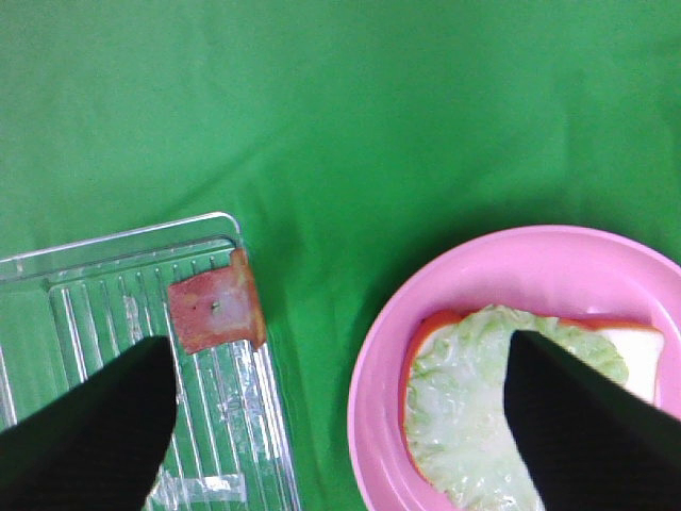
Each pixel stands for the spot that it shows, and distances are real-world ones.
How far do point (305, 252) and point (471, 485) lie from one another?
0.154 m

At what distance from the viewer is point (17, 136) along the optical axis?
1.020ft

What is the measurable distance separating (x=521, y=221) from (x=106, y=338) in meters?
0.251

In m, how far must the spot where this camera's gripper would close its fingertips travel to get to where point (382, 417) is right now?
0.188

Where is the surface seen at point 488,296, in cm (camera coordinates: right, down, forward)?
(8.4, 3.6, 29.5)

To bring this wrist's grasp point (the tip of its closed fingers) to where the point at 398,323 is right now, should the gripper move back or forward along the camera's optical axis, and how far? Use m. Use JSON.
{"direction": "forward", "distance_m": 0.165}

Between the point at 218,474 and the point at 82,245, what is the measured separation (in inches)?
6.11

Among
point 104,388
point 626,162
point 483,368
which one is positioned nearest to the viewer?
point 104,388

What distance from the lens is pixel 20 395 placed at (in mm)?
310

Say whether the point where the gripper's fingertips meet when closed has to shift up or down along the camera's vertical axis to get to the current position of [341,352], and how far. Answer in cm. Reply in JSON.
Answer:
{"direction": "down", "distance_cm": 3.9}

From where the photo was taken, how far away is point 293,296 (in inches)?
12.09

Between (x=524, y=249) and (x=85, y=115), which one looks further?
(x=85, y=115)

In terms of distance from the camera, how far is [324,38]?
0.307 meters

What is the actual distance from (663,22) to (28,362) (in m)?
0.416

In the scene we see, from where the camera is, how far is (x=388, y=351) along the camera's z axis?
0.288 m

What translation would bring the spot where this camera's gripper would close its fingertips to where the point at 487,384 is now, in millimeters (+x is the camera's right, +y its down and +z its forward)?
(79, 48, 157)

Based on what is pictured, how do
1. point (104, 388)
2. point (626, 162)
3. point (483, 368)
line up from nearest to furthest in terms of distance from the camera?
point (104, 388) < point (483, 368) < point (626, 162)

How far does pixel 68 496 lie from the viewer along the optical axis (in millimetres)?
75

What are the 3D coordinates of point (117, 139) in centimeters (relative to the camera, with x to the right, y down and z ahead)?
(-12.9, -5.4, 31.0)

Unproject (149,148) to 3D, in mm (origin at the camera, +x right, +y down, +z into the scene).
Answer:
(-111, -49, 309)

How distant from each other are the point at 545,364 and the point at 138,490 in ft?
0.265

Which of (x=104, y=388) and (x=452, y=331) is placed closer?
(x=104, y=388)

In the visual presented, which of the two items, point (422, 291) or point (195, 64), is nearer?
point (422, 291)

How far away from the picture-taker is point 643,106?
0.303 metres

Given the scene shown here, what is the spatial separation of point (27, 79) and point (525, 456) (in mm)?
328

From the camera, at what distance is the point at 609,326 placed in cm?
28.3

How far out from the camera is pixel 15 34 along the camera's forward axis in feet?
1.022
